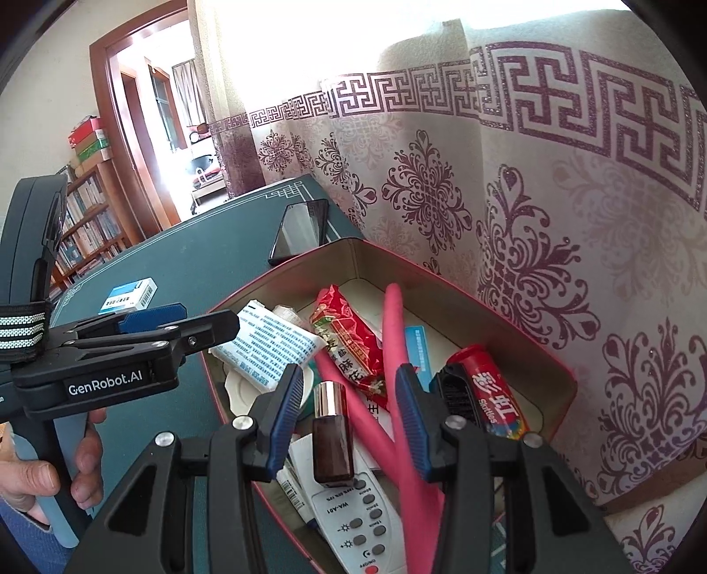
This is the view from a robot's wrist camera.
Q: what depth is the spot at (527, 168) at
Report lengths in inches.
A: Roughly 4.0 inches
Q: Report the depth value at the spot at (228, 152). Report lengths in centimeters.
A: Roughly 78.7 centimeters
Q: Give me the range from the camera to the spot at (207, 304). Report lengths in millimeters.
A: Roughly 312 millimeters
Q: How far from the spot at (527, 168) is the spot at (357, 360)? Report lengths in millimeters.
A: Roughly 148 millimeters
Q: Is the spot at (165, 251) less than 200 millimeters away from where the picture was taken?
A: No
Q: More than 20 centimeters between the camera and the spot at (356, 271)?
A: Yes
